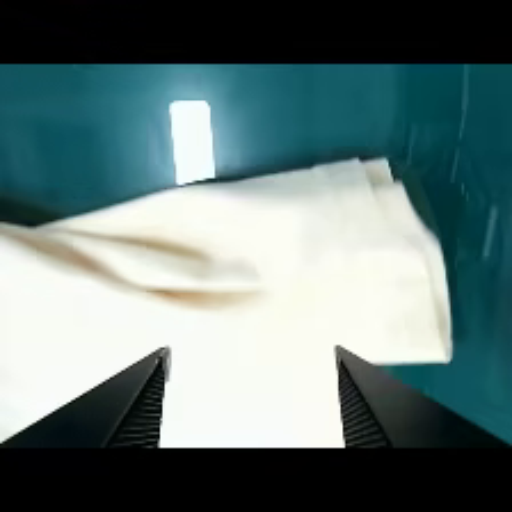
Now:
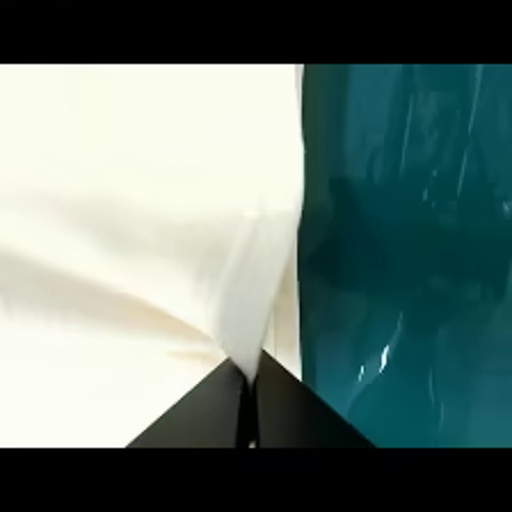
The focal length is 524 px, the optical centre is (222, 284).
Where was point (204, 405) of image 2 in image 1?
on the gripper
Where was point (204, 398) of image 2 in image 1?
on the gripper
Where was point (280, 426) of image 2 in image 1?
on the gripper
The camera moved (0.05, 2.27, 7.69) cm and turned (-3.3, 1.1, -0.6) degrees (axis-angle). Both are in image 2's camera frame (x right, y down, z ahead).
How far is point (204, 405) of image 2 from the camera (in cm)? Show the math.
Match in image 1: it moves with the camera, so can't triangulate
Depth ≈ 12.1 cm
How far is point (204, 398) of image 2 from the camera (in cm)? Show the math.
Match in image 1: it moves with the camera, so can't triangulate
Depth ≈ 12.5 cm
